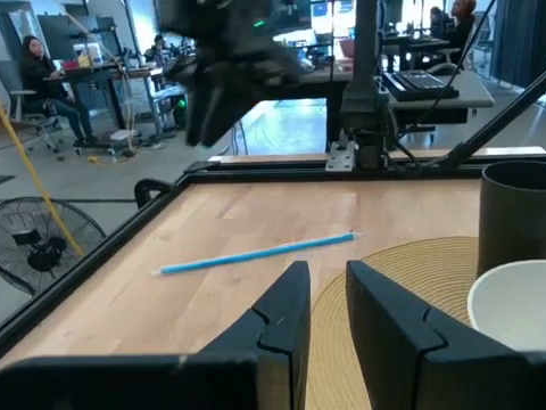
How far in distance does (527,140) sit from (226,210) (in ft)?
10.205

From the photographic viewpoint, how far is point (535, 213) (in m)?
0.294

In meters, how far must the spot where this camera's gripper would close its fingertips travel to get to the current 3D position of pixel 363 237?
0.412

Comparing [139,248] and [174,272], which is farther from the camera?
[139,248]

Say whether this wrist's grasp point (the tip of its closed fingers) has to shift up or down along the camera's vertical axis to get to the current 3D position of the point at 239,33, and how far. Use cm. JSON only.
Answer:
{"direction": "up", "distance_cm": 18.5}

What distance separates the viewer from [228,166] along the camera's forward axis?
0.809 meters

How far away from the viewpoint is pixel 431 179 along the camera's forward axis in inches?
25.92

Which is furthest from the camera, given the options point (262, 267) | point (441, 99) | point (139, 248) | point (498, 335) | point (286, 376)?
point (441, 99)

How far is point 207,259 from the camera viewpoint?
50.4 cm

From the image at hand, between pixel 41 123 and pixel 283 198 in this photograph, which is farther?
pixel 41 123

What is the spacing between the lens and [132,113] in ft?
15.556

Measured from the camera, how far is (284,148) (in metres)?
3.012

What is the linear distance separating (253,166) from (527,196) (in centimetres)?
56.1

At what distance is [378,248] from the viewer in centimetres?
47.4

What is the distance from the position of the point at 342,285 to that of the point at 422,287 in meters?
0.087

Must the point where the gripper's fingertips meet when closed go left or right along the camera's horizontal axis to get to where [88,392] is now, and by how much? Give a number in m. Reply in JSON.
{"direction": "left", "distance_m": 0.033}

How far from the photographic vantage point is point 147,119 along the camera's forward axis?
16.327 feet

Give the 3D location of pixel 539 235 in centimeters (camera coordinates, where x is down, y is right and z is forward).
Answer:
(2.6, 22.9, 30.2)

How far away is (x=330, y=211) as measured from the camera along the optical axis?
59.1 centimetres

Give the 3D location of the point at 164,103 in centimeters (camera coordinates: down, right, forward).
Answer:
(-135.5, -144.0, 498.4)

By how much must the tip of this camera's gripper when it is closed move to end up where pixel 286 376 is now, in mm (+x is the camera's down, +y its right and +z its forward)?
(5, -14, -55)

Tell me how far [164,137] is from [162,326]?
4.702 metres

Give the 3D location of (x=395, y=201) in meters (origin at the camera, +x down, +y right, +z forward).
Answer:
(-0.006, 0.200, 0.594)

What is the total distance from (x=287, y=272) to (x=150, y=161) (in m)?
4.074

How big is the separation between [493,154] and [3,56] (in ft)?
18.630

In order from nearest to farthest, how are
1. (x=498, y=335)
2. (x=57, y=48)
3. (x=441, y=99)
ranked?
(x=498, y=335), (x=441, y=99), (x=57, y=48)

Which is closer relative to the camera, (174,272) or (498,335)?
(498,335)
